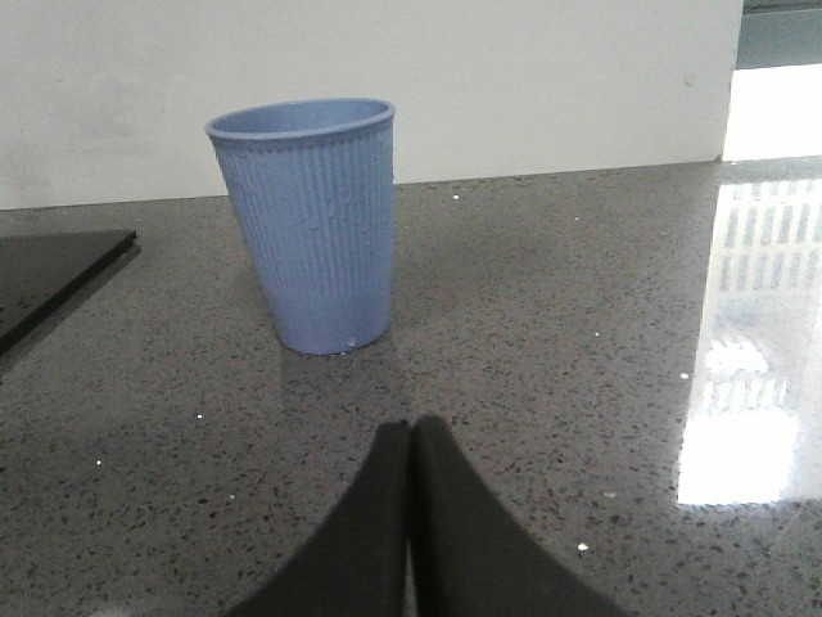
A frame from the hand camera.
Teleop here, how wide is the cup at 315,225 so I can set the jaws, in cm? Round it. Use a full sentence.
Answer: The real-world width of the cup at 315,225 is close to 7 cm.
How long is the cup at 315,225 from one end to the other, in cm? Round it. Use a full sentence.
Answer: The longest visible dimension of the cup at 315,225 is 12 cm.
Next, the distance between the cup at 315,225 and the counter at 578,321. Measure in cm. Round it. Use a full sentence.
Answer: The segment joining the cup at 315,225 and the counter at 578,321 has a length of 14 cm.
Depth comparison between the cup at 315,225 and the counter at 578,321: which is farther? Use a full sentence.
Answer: In this photo, of the cup at 315,225 and the counter at 578,321, the more distant one is the counter.
